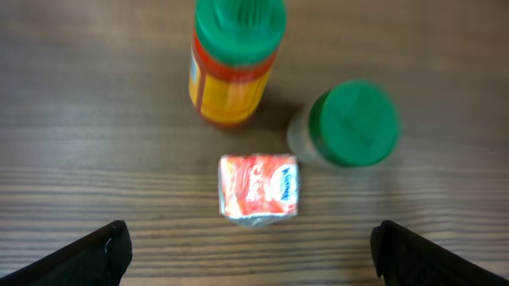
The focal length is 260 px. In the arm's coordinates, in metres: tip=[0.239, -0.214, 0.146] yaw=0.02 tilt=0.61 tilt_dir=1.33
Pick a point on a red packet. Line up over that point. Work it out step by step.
Red packet: pixel (258, 177)
Going straight down, the gripper lands at: (227, 201)
Gap right in the image: about 0.026 m
Gap up in the image: about 0.020 m
Image right, in the arm's axes = (cos(yaw), sin(yaw)) = (cos(0.02), sin(0.02)) = (1.000, 0.020)
Image up, in the arm's axes = (-sin(yaw), cos(yaw)) = (-0.020, 1.000)
Move = gap right * image right + gap up * image up = 0.026 * (1.000, 0.020) + 0.020 * (-0.020, 1.000) = (0.026, 0.021) m
New position = tip + move = (0.239, -0.214) + (0.026, 0.021) = (0.265, -0.193) m
Length of the move = sqrt(0.026^2 + 0.021^2) = 0.033 m
Lined up before the move (within 0.02 m)? 0.033 >= 0.02, so no
